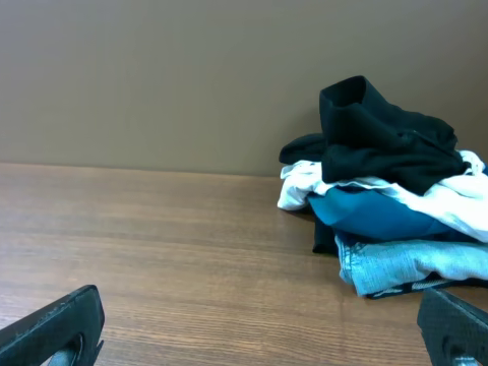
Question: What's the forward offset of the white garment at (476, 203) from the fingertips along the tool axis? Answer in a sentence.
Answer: I'd say 22.7 cm.

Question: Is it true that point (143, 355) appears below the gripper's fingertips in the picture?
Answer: Yes.

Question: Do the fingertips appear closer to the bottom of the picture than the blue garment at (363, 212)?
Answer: Yes.

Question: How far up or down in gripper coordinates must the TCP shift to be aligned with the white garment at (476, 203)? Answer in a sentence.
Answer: It's 8.9 cm down in the gripper's frame.

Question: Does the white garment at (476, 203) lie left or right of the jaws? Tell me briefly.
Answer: Right, no doubt.

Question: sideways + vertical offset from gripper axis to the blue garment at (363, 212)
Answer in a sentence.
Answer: Move the gripper 9.9 cm to the right and 10.3 cm down.

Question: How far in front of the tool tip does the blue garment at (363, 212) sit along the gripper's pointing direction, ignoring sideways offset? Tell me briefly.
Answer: 23.2 cm in the pointing direction.

